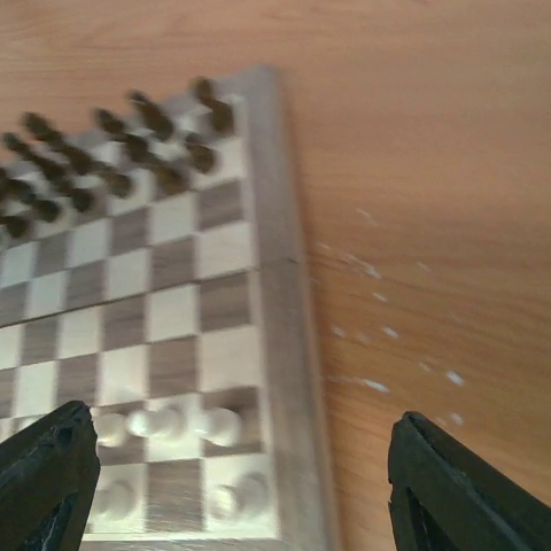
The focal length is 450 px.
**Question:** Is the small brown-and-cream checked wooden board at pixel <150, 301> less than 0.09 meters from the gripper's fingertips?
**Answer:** no

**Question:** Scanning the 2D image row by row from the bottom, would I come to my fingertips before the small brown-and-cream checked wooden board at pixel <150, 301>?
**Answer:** yes

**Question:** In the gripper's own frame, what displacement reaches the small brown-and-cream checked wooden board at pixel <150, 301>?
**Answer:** 0.053 meters left, 0.056 meters down and 0.143 meters forward

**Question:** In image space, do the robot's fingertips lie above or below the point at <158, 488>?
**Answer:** above

